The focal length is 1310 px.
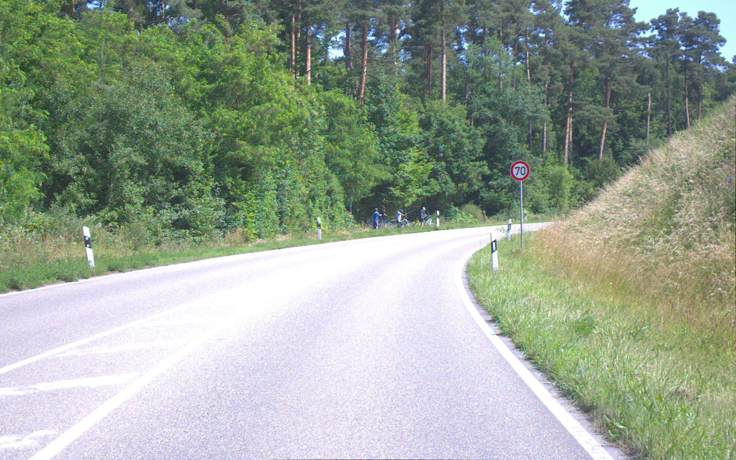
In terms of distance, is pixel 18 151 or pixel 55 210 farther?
pixel 55 210

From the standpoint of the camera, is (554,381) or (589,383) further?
(554,381)

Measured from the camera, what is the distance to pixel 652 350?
1302cm

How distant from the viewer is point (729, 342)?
1390 centimetres

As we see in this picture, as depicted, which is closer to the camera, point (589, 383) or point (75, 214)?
point (589, 383)

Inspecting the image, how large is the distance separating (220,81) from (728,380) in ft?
163

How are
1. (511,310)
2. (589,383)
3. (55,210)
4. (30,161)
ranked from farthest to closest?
1. (55,210)
2. (30,161)
3. (511,310)
4. (589,383)

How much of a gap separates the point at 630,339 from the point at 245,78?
42001 mm

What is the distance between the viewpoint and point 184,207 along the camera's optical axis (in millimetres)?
49924

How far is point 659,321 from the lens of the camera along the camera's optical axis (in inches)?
664

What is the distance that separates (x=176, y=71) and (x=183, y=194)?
4.55m

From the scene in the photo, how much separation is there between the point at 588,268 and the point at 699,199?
693cm

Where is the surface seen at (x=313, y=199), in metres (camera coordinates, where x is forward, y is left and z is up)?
(65.58, 2.61, 1.31)

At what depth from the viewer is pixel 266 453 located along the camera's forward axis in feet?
26.9

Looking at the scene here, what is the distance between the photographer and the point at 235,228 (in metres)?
54.6

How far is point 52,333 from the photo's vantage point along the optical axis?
611 inches

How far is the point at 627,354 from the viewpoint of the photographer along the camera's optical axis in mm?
12577

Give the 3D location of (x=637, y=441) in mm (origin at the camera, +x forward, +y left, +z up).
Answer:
(8326, -1722, -1363)

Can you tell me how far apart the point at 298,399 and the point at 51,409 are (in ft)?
6.46

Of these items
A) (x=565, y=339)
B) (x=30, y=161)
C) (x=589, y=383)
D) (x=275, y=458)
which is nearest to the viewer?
(x=275, y=458)

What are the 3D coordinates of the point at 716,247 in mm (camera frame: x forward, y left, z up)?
(24796, -6628, -404)

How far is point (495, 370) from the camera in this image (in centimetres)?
1256

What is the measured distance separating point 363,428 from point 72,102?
39136mm
